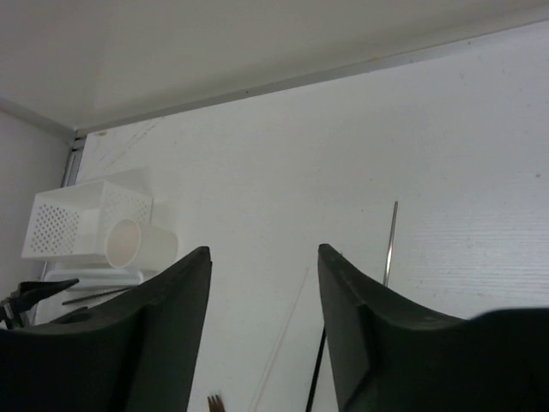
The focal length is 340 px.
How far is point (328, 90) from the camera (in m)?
0.504
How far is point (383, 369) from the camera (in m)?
0.062
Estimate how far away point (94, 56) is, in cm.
54.4
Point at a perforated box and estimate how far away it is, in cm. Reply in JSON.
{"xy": [73, 218], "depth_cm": 67.8}
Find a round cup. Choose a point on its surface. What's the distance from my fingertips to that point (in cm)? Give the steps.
Where the fingertips would meet: at (264, 252), depth ≈ 14.9 cm
Round cup: at (141, 251), depth ≈ 49.0 cm
Ahead = object depth - fingertip depth = 49.0 - 14.9 = 34.1 cm
Right of the fingertips ≈ -18.9 cm
Down from the fingertips ≈ 4.3 cm
Total distance = √(ahead² + right² + down²) = √(34.1² + (-18.9)² + 4.3²) = 39.2 cm
